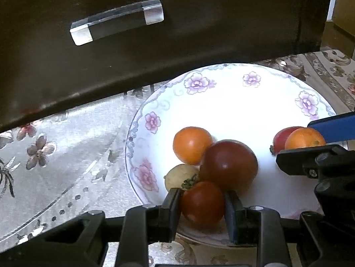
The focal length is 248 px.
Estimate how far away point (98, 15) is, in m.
0.20
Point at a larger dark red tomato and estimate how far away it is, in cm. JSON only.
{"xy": [230, 164], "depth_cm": 15.8}
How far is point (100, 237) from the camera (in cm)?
8.2
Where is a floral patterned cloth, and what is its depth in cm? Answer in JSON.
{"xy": [50, 139], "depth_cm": 23.2}
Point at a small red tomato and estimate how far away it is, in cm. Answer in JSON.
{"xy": [202, 203], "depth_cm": 13.7}
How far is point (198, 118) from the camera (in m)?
0.23
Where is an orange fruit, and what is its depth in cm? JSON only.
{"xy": [191, 145], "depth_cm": 18.4}
